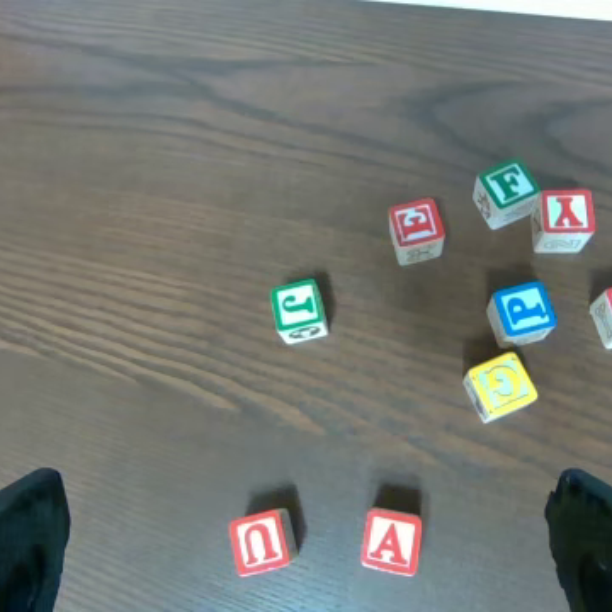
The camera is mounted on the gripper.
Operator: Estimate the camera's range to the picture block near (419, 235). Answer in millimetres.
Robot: 354 millimetres
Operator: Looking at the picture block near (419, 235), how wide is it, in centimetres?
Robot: 3.2 centimetres
